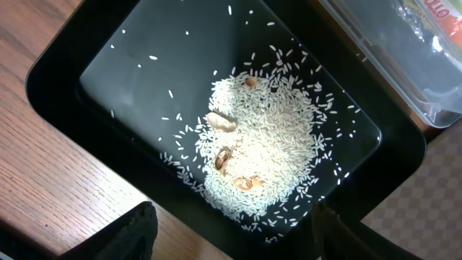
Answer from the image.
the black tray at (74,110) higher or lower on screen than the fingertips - Higher.
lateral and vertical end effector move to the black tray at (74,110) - Left 132 mm and up 1 mm.
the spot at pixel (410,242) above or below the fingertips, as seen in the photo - Below.
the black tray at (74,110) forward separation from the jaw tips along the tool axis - 111 mm.
